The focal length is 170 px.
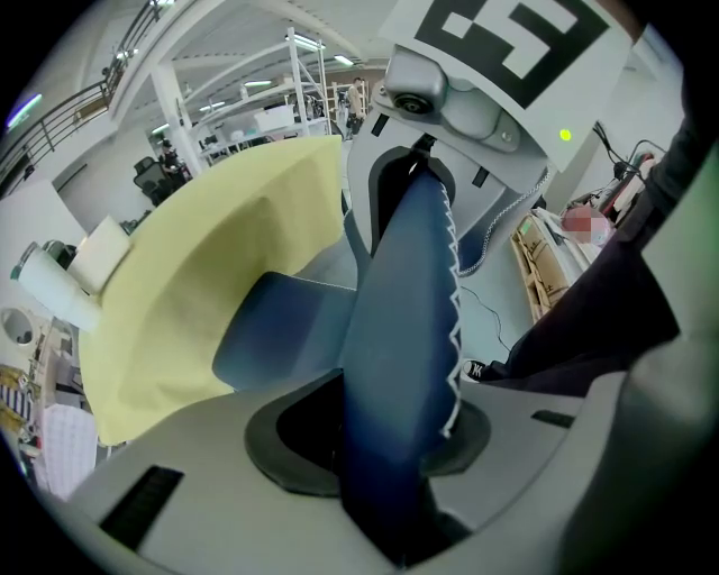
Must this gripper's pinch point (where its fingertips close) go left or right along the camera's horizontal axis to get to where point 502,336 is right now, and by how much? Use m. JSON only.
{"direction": "right", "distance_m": 0.897}

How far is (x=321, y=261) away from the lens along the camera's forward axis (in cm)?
127.5

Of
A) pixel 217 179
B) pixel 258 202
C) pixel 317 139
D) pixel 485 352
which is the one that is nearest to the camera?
pixel 258 202

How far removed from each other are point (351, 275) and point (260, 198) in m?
0.88

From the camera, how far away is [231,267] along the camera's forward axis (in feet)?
0.99

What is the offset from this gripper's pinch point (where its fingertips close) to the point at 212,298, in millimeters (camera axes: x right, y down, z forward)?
(-304, -24, 160)

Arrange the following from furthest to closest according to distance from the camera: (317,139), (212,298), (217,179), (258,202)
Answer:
(317,139) > (217,179) > (258,202) > (212,298)

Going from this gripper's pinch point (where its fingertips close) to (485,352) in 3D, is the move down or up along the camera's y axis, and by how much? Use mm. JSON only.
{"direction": "down", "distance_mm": 368}

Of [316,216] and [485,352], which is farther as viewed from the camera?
[485,352]

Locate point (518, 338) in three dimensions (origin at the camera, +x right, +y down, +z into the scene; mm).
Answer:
(1029, 368, 864)

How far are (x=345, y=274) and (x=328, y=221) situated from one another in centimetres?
49.6

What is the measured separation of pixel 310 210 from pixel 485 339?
1.19 m

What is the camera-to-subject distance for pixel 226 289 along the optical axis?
0.978ft

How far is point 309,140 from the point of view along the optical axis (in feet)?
2.04

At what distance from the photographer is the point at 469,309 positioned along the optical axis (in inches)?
40.18

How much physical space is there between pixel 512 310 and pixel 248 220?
1.51m

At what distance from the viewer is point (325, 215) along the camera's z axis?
2.325 ft

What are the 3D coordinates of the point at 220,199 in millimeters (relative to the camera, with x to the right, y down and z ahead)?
(-354, -209, 323)

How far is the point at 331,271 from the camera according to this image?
4.015 ft

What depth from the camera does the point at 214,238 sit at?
24.9 cm

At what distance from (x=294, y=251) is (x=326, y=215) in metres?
0.28

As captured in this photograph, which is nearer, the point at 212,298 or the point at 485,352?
the point at 212,298

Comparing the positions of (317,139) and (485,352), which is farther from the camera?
(485,352)

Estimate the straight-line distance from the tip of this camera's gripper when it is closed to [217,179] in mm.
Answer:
782

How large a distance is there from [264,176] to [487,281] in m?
1.43

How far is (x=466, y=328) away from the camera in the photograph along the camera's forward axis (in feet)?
3.13

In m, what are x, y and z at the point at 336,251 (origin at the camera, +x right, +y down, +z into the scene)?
(-0.211, -0.256, 1.314)
